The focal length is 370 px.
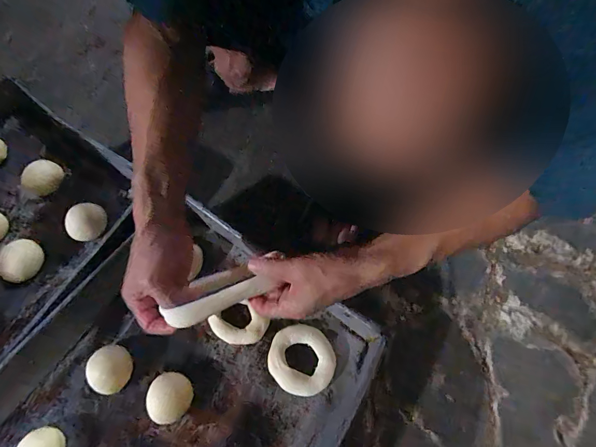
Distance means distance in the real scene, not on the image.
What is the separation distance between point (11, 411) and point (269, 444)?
0.333 meters

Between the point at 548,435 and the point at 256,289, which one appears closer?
the point at 256,289

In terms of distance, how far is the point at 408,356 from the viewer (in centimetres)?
52.3

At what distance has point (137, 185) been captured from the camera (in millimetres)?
389

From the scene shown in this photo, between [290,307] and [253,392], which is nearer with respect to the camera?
[290,307]

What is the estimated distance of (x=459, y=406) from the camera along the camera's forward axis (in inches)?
19.66

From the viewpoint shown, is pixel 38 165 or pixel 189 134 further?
pixel 38 165

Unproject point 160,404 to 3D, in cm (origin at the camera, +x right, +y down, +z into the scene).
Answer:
(-17.3, 22.9, 47.0)

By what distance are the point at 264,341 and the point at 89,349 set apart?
245 millimetres

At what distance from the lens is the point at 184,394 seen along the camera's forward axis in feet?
1.583

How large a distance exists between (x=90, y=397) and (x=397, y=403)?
0.404 meters

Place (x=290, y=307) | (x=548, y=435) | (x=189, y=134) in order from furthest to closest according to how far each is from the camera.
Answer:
(x=548, y=435), (x=189, y=134), (x=290, y=307)

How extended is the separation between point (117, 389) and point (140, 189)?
0.898ft

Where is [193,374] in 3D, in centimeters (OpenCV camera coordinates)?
(-14.1, 20.2, 49.9)

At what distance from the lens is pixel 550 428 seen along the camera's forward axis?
1.633 ft

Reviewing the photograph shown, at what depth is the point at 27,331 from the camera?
1.512 feet

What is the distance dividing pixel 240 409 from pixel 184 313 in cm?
19.4

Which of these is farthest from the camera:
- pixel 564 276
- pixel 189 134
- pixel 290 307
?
pixel 564 276

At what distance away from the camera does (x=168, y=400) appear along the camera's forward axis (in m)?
0.474

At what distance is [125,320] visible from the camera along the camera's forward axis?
0.521m

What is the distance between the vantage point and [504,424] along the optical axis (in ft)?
1.610

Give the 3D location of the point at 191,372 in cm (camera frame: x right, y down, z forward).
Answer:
(-14.3, 20.0, 49.9)

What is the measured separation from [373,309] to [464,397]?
0.165m
